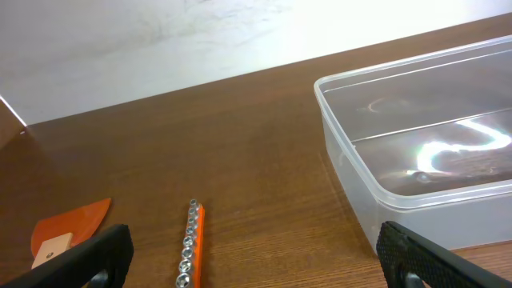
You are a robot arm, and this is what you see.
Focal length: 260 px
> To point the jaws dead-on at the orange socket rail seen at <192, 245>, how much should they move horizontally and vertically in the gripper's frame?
Left by 6.7 centimetres; down by 13.9 centimetres
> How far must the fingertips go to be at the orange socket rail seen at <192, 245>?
Around 19.8 centimetres
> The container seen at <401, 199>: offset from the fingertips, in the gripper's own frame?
Right by 9.3 centimetres; down by 3.3 centimetres; forward by 6.3 centimetres
